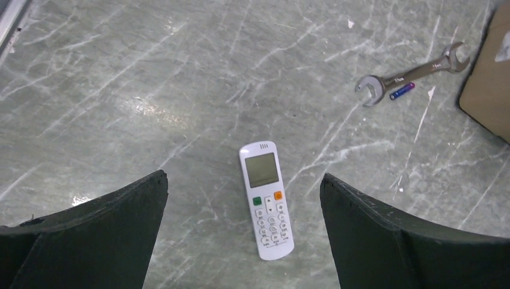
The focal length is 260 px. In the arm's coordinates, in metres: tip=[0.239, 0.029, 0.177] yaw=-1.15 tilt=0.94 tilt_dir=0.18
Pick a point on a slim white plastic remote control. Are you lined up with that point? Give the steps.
Slim white plastic remote control: at (257, 153)
Spot straight below the gripper: (206, 162)
Error right in the picture ≈ 0.058 m
Error up in the picture ≈ 0.011 m
Picture right, in the arm's axes = (cos(yaw), sin(yaw)) = (cos(-1.15), sin(-1.15)) = (0.408, -0.913)
Picture up, in the arm's axes = (-sin(yaw), cos(yaw)) = (0.913, 0.408)
Move = error right × picture right + error up × picture up = 0.058 × (0.408, -0.913) + 0.011 × (0.913, 0.408) = (0.034, -0.048) m
New position = tip + move = (0.239, 0.029) + (0.034, -0.048) = (0.273, -0.019) m
Distance to move = √(0.034² + (-0.048)²) = 0.059 m
Lined up (within 0.02 m)? 0.059 ≥ 0.02, so no
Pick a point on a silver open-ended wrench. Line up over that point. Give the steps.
Silver open-ended wrench: at (379, 84)
Spot straight below the gripper: (206, 162)
Error right in the picture ≈ 0.246 m
Error up in the picture ≈ 0.111 m
Picture right, in the arm's axes = (cos(yaw), sin(yaw)) = (cos(-1.15), sin(-1.15)) = (0.408, -0.913)
Picture up, in the arm's axes = (-sin(yaw), cos(yaw)) = (0.913, 0.408)
Move = error right × picture right + error up × picture up = 0.246 × (0.408, -0.913) + 0.111 × (0.913, 0.408) = (0.202, -0.179) m
New position = tip + move = (0.239, 0.029) + (0.202, -0.179) = (0.441, -0.150) m
Distance to move = √(0.202² + (-0.179)²) = 0.270 m
Lined up to begin with (within 0.02 m)? 0.270 ≥ 0.02, so no
